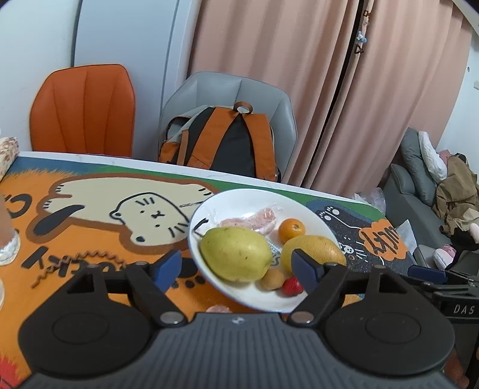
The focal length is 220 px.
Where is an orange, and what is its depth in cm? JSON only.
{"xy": [290, 229], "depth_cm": 30.3}
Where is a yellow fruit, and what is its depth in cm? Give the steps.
Position in the image: (236, 253)
Opposite edges: (201, 254), (271, 254)
Span in the image = 271 - 201 = 70 px
Actual span ≈ 7.5 cm
Depth = focal length × actual span / span in the image = 220 × 7.5 / 70 = 23.6 cm
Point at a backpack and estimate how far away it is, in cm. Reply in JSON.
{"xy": [225, 139], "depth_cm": 65.2}
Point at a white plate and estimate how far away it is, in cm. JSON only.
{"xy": [236, 203], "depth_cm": 33.3}
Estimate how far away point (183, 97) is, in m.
0.698
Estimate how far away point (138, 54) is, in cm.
73.3
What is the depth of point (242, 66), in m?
1.221
